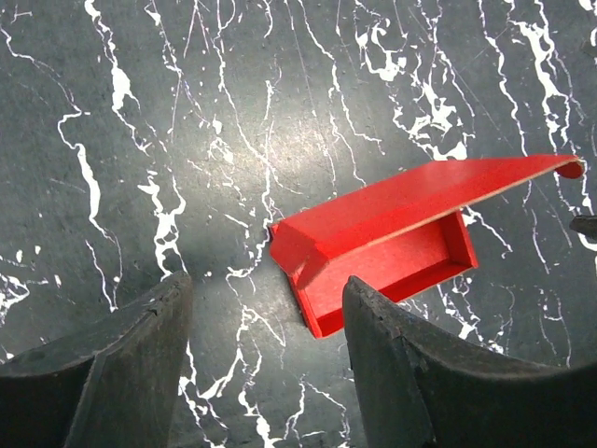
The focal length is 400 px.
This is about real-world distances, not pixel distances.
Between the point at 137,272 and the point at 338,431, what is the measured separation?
187 millimetres

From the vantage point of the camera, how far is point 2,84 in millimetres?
243

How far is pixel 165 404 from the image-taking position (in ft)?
0.349

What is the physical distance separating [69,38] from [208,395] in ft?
0.841

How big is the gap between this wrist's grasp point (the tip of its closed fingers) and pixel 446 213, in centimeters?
8.5

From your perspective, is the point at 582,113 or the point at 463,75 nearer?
the point at 463,75

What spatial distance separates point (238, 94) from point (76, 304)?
179 millimetres

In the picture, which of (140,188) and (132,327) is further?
(140,188)

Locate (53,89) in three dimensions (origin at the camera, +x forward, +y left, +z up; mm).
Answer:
(250, 159, 87)

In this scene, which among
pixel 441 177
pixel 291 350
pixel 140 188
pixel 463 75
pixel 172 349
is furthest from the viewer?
pixel 463 75

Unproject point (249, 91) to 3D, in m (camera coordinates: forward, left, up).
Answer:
(0.280, 0.034, 0.092)

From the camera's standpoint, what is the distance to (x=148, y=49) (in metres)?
0.264

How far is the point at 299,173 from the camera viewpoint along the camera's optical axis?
11.36 inches

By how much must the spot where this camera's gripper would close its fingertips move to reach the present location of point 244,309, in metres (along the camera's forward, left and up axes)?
(0.133, 0.026, -0.041)

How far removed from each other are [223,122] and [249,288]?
117mm

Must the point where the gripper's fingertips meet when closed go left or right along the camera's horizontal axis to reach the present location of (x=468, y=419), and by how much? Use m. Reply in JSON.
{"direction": "right", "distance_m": 0.035}

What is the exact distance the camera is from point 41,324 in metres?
0.251

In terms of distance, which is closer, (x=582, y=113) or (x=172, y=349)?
(x=172, y=349)

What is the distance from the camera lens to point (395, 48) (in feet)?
0.996

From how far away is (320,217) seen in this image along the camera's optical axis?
0.237 meters

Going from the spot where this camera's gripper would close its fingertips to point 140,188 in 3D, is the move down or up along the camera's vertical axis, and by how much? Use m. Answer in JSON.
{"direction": "up", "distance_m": 0.043}

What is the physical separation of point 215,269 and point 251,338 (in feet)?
0.181

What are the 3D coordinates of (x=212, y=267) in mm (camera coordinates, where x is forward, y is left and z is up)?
(276, 60, -30)

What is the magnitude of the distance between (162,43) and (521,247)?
0.310 m

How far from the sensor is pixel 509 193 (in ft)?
1.075

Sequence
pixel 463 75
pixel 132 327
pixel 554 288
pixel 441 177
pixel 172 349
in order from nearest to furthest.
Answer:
1. pixel 132 327
2. pixel 172 349
3. pixel 441 177
4. pixel 463 75
5. pixel 554 288

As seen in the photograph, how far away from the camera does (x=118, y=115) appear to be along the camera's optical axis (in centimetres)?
26.0
